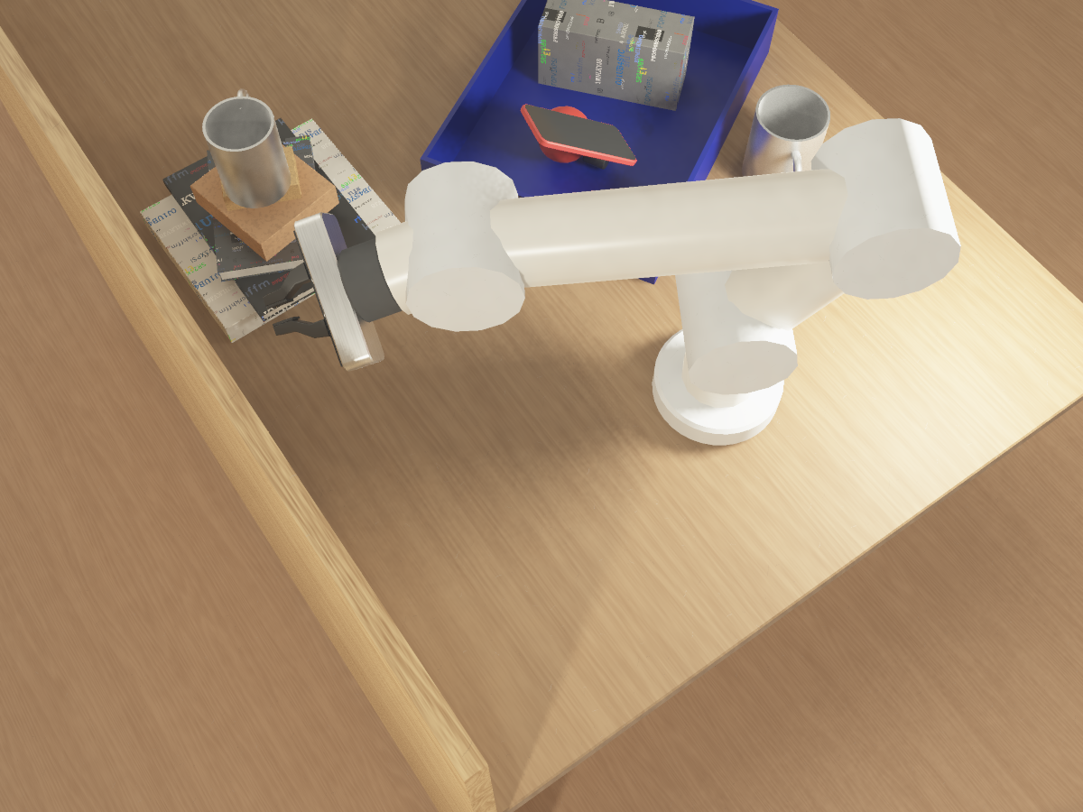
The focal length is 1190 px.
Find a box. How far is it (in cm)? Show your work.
Pixel: (615, 50)
Opposite edges: (538, 34), (686, 64)
Size in pixels = √((686 - 538)² + (64 - 34)²) = 151 px
Actual size ≈ 18.4 cm
Depth = focal length × actual size / size in pixels = 1190 × 18.4 / 151 = 145.0 cm
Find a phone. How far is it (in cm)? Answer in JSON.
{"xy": [578, 135], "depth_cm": 136.6}
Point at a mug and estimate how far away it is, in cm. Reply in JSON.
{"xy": [787, 121], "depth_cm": 144.2}
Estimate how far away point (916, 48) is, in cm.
265.0
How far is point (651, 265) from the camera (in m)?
1.054
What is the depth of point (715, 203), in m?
1.029
